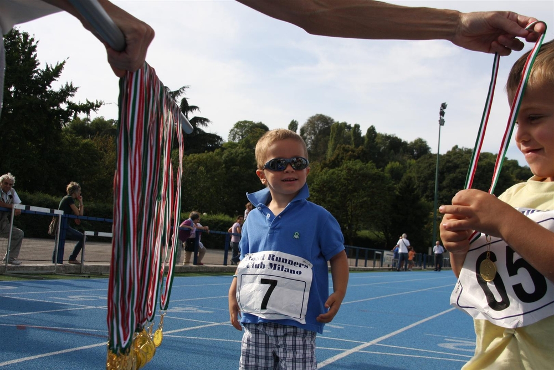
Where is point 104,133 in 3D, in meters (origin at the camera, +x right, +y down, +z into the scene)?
(-18.20, -5.37, 57.84)

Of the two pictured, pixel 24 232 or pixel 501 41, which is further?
pixel 24 232

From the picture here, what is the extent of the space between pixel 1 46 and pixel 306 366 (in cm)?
205

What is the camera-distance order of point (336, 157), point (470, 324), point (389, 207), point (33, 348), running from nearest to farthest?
1. point (33, 348)
2. point (470, 324)
3. point (389, 207)
4. point (336, 157)

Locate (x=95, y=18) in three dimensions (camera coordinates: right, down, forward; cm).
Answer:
(-42, -39, 128)

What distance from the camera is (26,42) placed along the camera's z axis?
2994cm

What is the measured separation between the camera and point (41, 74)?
1219 inches

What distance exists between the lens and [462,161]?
78.0m

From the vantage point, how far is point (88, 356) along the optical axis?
15.1ft

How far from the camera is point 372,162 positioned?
2286 inches

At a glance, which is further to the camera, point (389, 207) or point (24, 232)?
point (389, 207)

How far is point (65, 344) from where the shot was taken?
197 inches

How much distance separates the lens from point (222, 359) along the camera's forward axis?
4.98 meters

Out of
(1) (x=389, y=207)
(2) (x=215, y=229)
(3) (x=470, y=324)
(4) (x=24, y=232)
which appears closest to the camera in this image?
(3) (x=470, y=324)

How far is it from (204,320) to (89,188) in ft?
113

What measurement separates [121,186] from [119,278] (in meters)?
0.26

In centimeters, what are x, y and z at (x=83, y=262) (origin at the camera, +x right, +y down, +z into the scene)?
(-448, 179, 1273)

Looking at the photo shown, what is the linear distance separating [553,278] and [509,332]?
23 centimetres

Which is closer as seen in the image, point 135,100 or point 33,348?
point 135,100

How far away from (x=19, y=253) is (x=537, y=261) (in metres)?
11.6

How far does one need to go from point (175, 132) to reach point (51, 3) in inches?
37.8

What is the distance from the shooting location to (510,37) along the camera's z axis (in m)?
1.75

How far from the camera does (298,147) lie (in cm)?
327
